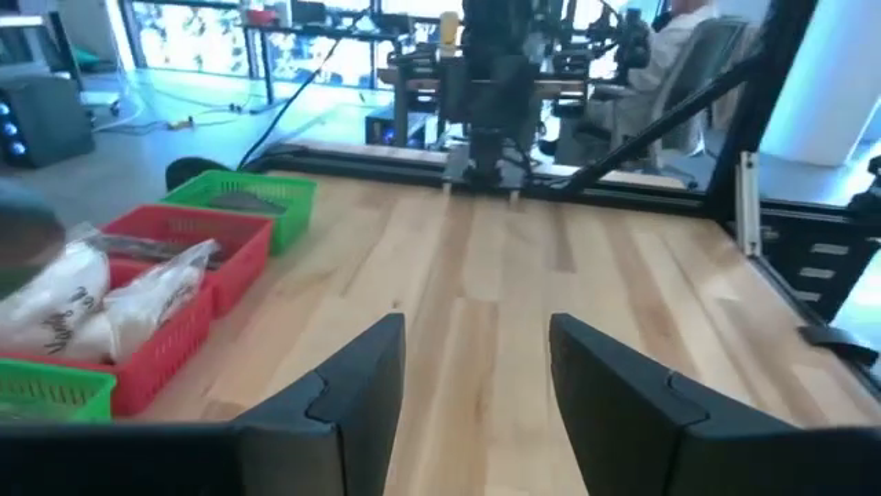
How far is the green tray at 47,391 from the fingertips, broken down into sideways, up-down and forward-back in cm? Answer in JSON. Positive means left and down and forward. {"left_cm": 25.9, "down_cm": 12.1, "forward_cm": 13.3}
